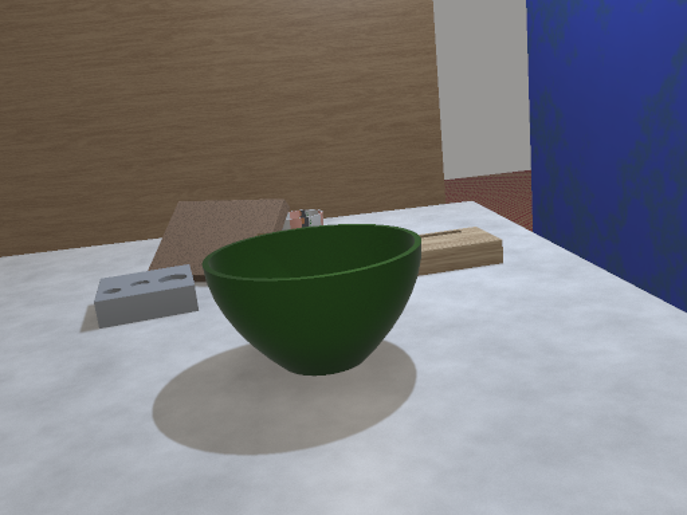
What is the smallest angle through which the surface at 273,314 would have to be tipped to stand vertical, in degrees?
17°.
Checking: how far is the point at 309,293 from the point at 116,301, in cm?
30.9 centimetres.
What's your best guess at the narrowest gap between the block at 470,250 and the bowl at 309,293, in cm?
14.9 centimetres.
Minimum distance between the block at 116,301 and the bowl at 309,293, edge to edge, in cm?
13.1 centimetres.
